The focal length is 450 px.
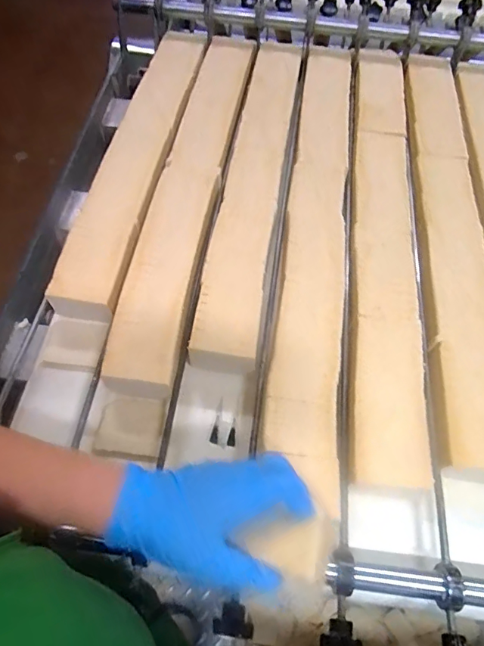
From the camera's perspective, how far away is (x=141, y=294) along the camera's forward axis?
0.54m

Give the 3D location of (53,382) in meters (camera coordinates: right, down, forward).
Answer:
(-0.225, 0.071, 0.533)

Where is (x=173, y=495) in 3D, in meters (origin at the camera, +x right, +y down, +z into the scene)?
(-0.052, 0.130, 0.337)

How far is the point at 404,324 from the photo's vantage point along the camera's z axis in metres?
0.53

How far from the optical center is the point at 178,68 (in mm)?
770

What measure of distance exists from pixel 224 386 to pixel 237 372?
0.080ft

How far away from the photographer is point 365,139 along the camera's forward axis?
27.42 inches

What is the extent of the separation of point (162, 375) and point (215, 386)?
0.08 metres

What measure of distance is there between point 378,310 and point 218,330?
0.20 metres

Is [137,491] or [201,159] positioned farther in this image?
[201,159]

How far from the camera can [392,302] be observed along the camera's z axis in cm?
54.7

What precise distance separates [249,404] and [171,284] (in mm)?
173

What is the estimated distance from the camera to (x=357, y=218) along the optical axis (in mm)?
613

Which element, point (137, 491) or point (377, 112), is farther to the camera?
point (377, 112)

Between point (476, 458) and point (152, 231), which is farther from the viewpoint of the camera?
point (152, 231)

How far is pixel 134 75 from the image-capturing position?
85.7 cm

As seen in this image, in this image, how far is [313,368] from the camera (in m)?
0.50

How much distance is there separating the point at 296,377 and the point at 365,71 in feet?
1.98

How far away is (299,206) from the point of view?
624 millimetres

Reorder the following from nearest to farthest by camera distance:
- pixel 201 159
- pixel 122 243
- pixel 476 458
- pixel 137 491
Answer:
pixel 137 491 → pixel 476 458 → pixel 122 243 → pixel 201 159

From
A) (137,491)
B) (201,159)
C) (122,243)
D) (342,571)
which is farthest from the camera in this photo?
(201,159)

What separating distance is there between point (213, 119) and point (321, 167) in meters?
0.20

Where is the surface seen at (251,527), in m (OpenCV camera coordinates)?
(0.007, 0.153, 0.334)
